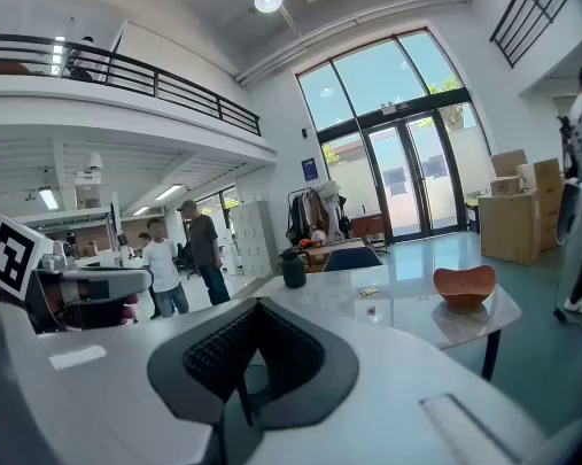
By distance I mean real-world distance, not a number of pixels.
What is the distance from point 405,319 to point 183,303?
91.60 inches

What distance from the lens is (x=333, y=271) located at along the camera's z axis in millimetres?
1104

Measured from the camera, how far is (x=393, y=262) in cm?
265.2

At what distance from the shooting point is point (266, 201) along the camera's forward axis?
4055mm

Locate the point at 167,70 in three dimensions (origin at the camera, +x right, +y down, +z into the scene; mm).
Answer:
(-1840, -2509, 1590)

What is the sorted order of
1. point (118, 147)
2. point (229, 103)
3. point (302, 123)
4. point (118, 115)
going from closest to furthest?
point (118, 115)
point (118, 147)
point (229, 103)
point (302, 123)

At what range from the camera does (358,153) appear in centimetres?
329.2

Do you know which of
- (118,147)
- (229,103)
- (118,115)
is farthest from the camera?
(229,103)

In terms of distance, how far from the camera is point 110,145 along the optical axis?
1.366m

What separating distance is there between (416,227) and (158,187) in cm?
550.1

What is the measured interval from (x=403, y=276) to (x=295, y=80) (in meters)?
4.327

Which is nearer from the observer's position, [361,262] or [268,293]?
[268,293]

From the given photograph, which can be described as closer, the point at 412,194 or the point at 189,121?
the point at 189,121

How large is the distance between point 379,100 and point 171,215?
245.85 inches

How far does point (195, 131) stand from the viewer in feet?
6.002

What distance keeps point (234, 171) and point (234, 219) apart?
51.43 inches

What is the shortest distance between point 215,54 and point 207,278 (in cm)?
433.0

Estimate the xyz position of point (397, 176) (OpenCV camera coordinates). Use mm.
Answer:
(2116, -1042, 3115)

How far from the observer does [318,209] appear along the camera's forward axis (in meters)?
3.149

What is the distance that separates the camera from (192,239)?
1.987 meters

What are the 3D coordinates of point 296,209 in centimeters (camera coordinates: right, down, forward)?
(11.5, -44.0, 334.4)

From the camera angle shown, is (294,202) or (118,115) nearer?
(118,115)

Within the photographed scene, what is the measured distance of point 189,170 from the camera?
3311 millimetres
